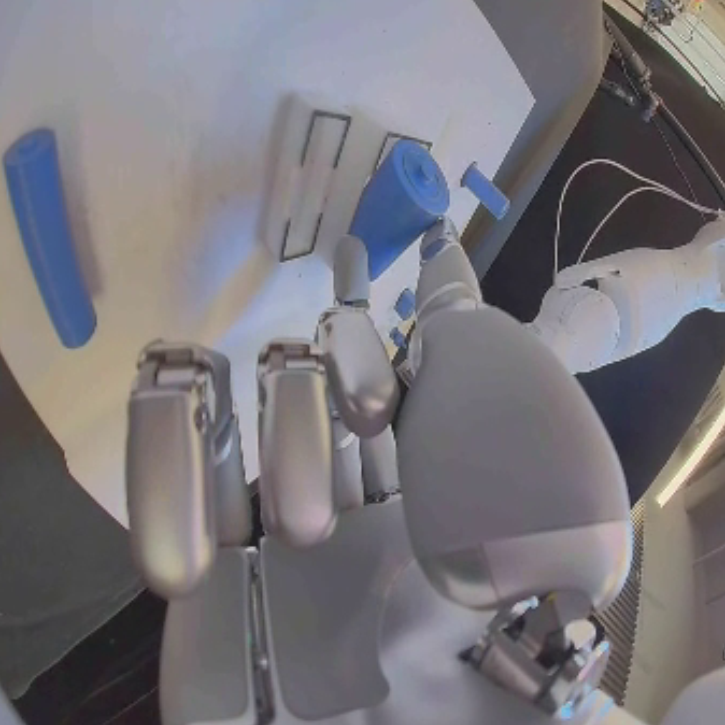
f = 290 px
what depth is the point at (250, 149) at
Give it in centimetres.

Approx. 8.7 centimetres

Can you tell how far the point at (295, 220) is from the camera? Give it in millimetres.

Approx. 113 millimetres

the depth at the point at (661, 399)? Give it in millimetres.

Approx. 651 millimetres

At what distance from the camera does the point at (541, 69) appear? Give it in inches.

Approx. 7.0 inches

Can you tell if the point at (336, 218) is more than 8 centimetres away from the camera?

Yes

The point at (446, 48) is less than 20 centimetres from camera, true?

Yes

